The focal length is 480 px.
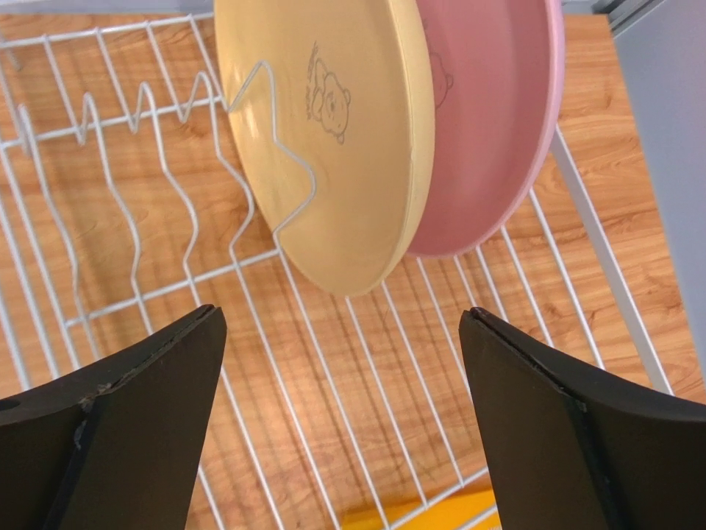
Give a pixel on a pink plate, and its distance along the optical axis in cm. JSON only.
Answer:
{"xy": [495, 121], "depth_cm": 22.3}

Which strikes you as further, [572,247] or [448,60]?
[572,247]

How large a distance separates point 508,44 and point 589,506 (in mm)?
190

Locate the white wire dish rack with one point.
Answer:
(624,289)

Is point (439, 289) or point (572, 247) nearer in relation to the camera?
point (439, 289)

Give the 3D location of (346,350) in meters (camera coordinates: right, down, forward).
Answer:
(-0.005, 0.060, 0.334)

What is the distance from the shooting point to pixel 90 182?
0.299 meters

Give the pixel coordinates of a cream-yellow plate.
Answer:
[340, 143]

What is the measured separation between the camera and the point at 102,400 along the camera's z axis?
77 mm

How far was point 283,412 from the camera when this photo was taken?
315mm

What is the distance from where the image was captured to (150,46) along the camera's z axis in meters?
0.323

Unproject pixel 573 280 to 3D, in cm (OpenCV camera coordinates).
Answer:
(18.5, 1.3, 40.1)

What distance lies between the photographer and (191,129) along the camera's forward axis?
1.062 ft

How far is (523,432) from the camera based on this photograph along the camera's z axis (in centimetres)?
9.8

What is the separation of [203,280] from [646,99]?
45.3 cm

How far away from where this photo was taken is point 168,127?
0.319 meters

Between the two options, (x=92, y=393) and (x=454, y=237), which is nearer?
(x=92, y=393)

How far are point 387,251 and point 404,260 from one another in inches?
6.24

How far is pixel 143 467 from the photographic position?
0.091 metres

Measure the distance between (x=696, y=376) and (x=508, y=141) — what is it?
13.81 inches
